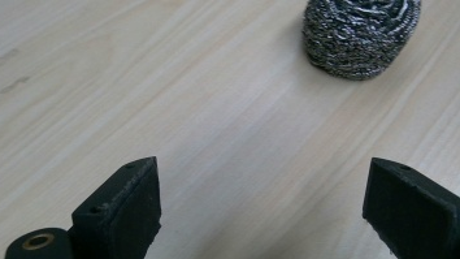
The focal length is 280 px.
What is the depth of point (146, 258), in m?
0.134
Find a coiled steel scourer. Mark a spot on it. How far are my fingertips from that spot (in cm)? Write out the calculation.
Where the fingertips would meet: at (261, 175), depth ≈ 11.4 cm
Coiled steel scourer: at (357, 30), depth ≈ 13.7 cm
Forward = object depth - fingertip depth = 13.7 - 11.4 = 2.3 cm
Right of the fingertips ≈ 4.9 cm
Down from the fingertips ≈ -6.9 cm
Straight-line distance = sqrt(forward^2 + right^2 + down^2) = sqrt(2.3^2 + 4.9^2 + (-6.9)^2) = 8.8 cm
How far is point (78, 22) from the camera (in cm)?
19.5
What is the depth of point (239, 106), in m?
0.164
